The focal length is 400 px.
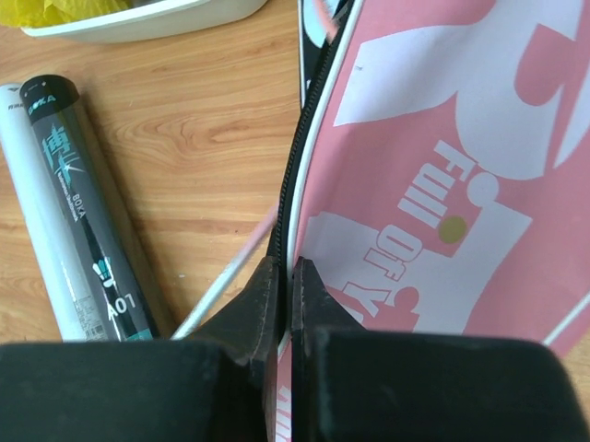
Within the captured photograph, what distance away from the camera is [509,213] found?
7.24 inches

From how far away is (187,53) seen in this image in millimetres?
426

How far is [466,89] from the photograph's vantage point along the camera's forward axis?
15.8 cm

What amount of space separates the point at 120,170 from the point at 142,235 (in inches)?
3.47

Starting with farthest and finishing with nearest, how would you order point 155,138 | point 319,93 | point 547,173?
point 155,138, point 547,173, point 319,93

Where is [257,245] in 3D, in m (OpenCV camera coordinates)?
(-0.035, 0.023, 0.374)

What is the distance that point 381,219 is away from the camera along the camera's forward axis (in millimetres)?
158

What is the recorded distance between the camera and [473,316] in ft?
0.63

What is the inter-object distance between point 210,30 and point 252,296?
386 mm

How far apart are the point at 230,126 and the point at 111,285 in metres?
0.20

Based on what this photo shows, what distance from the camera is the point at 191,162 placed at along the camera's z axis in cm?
41.9

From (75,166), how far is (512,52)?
423 millimetres

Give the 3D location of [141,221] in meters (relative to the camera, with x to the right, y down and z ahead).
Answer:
(-0.177, 0.000, 0.452)

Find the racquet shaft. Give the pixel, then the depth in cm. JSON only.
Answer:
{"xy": [226, 280], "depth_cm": 39.2}

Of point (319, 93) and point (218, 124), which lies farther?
point (218, 124)

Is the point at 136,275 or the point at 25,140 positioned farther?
the point at 25,140

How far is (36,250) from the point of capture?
45.0cm

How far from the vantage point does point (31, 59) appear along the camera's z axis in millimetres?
577
